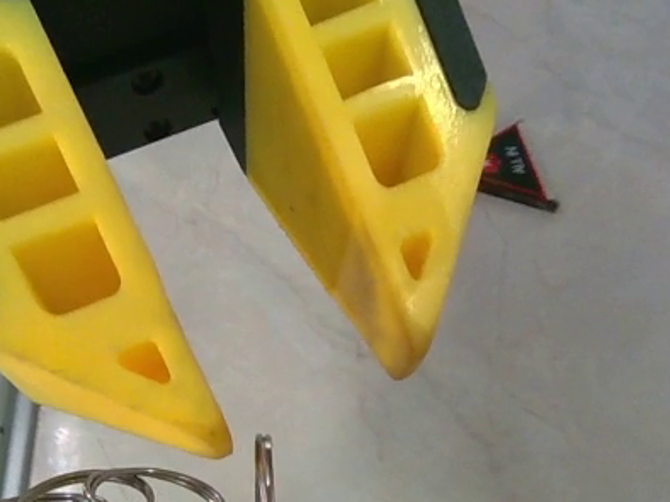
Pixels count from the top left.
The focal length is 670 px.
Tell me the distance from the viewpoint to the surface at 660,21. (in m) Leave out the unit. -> 0.480
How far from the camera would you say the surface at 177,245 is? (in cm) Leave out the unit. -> 35.1
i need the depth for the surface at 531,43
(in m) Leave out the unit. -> 0.462
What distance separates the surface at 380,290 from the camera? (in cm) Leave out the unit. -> 9.5
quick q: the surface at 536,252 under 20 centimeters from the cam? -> no
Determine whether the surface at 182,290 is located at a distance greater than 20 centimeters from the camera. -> yes
